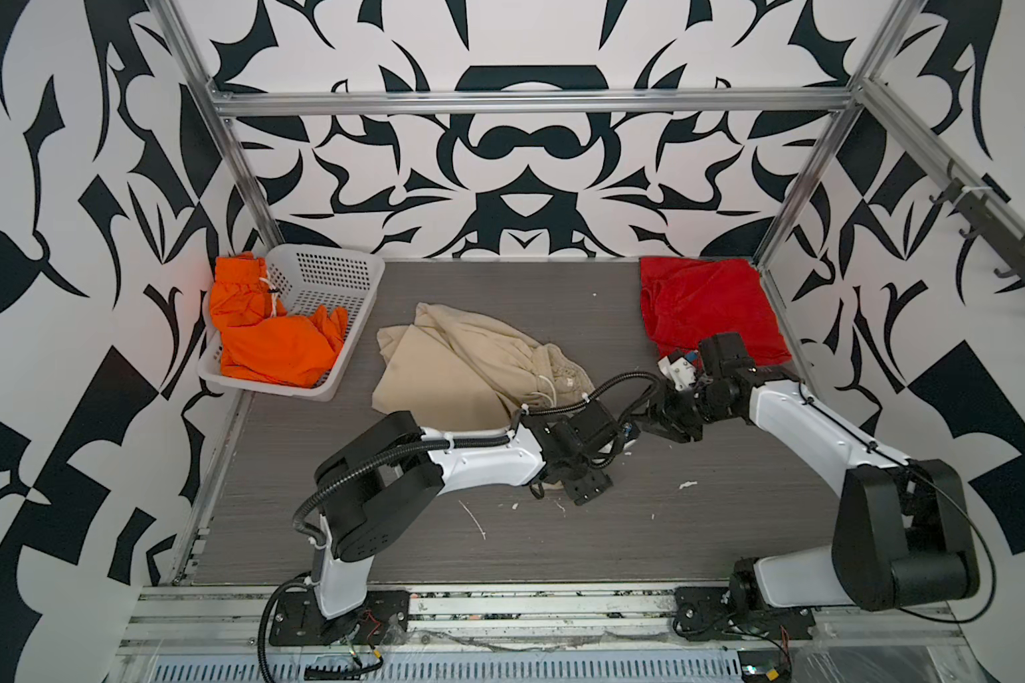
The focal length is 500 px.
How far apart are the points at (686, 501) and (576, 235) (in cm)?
65.4
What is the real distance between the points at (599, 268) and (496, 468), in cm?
78.5
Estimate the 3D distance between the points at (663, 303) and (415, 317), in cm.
54.8
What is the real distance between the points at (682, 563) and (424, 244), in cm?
87.5
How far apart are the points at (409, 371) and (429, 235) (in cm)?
39.2
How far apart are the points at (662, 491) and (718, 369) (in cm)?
27.2
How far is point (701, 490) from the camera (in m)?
0.888
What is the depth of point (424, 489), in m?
0.458
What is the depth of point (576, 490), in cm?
78.4
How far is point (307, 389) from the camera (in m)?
0.880
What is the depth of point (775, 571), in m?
0.628
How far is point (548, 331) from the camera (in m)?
1.097
